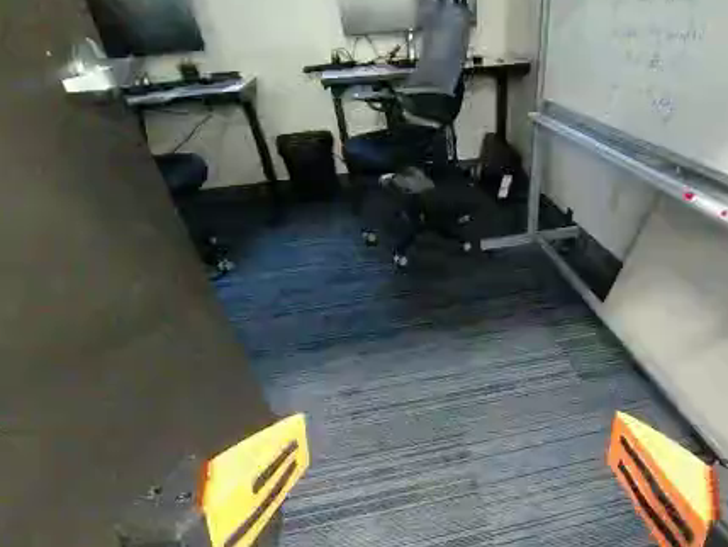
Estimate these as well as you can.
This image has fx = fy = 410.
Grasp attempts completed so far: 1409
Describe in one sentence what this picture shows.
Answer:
A gripper with two orange-yellow fingers faces an office area with desks, a rolling chair, a black bin and a whiteboard on a metal frame.
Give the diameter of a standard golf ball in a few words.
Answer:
About 43 millimetres
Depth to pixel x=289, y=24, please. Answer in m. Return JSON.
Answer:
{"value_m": 2.81}
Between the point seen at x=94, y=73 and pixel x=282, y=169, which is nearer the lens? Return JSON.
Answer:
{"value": "point seen at x=94, y=73"}
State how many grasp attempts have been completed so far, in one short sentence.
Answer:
So far, 1409 grasp attempts have been completed.
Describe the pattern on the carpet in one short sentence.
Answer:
The carpet has thin streaky stripes in dark and lighter tones.
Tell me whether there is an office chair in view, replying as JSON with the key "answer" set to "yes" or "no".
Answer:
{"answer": "yes"}
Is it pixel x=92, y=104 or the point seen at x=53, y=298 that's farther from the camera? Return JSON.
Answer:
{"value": "pixel x=92, y=104"}
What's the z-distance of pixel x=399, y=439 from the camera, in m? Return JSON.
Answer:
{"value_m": 1.20}
